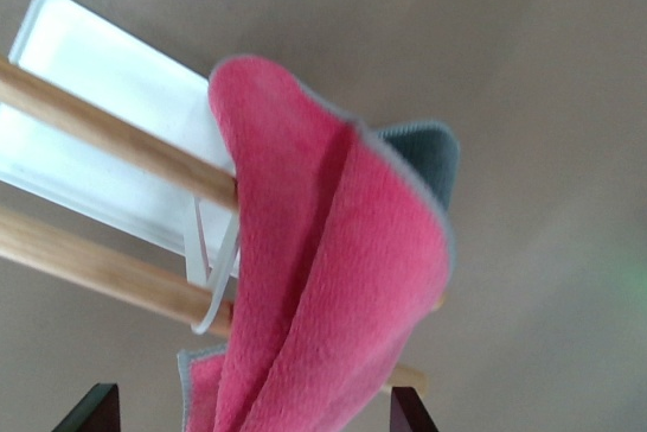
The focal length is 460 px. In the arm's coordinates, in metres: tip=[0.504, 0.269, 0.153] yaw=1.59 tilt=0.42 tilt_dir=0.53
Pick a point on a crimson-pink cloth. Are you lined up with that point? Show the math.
Crimson-pink cloth: pixel (346, 240)
Where the gripper would land: (253, 380)
Gap right in the picture ≈ 0.040 m
Gap up in the picture ≈ 0.045 m
Picture right, in the arm's axes = (cos(yaw), sin(yaw)) = (cos(1.59), sin(1.59)) = (-0.019, 1.000)
Picture up, in the arm's axes = (-sin(yaw), cos(yaw)) = (-1.000, -0.019)
Move = gap right × picture right + gap up × picture up = 0.040 × (-0.019, 1.000) + 0.045 × (-1.000, -0.019) = (-0.046, 0.039) m
Target = tip + move = (0.504, 0.269) + (-0.046, 0.039) = (0.458, 0.308) m
Length of the move = √((-0.046)² + 0.039²) = 0.060 m
Lined up (within 0.02 m)? 0.060 ≥ 0.02, so no
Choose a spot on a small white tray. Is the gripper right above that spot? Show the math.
Small white tray: pixel (64, 44)
Where the gripper would land: (253, 380)
Gap right in the picture ≈ -0.072 m
Gap up in the picture ≈ 0.108 m
Picture right, in the arm's axes = (cos(yaw), sin(yaw)) = (cos(1.59), sin(1.59)) = (-0.019, 1.000)
Picture up, in the arm's axes = (-sin(yaw), cos(yaw)) = (-1.000, -0.019)
Move = gap right × picture right + gap up × picture up = -0.072 × (-0.019, 1.000) + 0.108 × (-1.000, -0.019) = (-0.107, -0.074) m
Target = tip + move = (0.504, 0.269) + (-0.107, -0.074) = (0.397, 0.195) m
Length of the move = √((-0.107)² + (-0.074)²) = 0.130 m
Lined up (within 0.02 m)? 0.130 ≥ 0.02, so no
